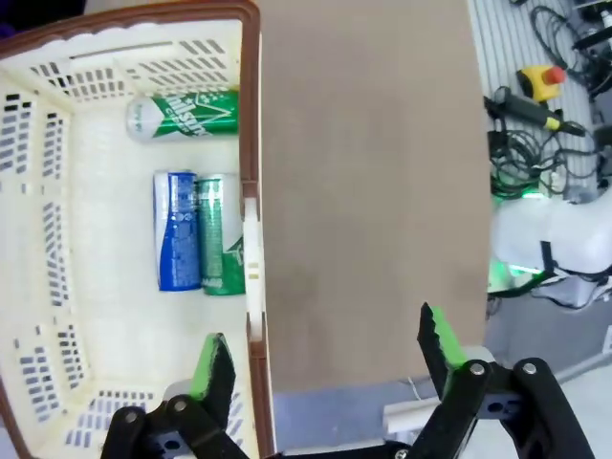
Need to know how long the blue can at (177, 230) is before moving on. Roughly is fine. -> 126 millimeters
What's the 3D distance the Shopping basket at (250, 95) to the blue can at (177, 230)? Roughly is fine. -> 195 millimeters
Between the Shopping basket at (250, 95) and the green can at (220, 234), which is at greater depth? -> the green can
